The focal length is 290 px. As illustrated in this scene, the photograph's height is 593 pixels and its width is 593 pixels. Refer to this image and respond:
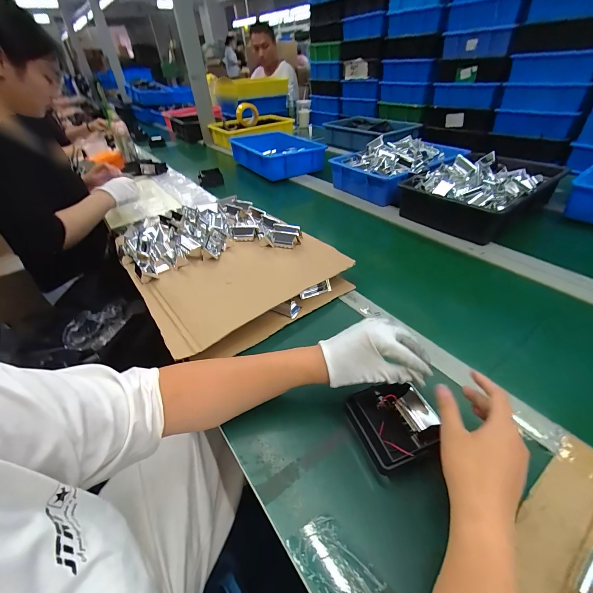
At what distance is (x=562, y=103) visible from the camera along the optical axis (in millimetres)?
1028

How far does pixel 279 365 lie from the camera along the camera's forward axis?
0.369 metres

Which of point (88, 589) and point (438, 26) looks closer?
point (88, 589)

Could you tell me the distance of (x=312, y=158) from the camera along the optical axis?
1157 mm

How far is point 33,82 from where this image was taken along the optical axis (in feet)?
2.370

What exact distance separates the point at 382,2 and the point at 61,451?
1943 mm

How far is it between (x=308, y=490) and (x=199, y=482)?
0.825 feet

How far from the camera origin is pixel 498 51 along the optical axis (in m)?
1.143

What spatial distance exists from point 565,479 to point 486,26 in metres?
1.548

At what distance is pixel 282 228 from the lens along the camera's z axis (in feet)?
2.183

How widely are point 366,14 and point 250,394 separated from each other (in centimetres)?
190.5

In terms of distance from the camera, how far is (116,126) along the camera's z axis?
1284 millimetres

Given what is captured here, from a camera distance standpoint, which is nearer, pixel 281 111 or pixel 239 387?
pixel 239 387

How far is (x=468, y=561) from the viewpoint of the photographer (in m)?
0.222

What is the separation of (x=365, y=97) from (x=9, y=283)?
1.813 meters

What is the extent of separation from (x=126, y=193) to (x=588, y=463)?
1120mm

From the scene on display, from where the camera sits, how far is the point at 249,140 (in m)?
1.378

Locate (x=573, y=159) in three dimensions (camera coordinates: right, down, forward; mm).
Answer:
(986, -488, 1047)

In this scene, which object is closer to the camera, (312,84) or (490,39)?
(490,39)

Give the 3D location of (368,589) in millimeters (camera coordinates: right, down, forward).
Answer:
(64, 262, 263)

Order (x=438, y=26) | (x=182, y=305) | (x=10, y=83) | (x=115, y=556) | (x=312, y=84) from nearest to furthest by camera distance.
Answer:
1. (x=115, y=556)
2. (x=182, y=305)
3. (x=10, y=83)
4. (x=438, y=26)
5. (x=312, y=84)

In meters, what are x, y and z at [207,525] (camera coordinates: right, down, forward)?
(-0.145, 0.374, 0.478)

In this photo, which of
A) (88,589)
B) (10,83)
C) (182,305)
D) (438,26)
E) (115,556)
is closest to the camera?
(88,589)
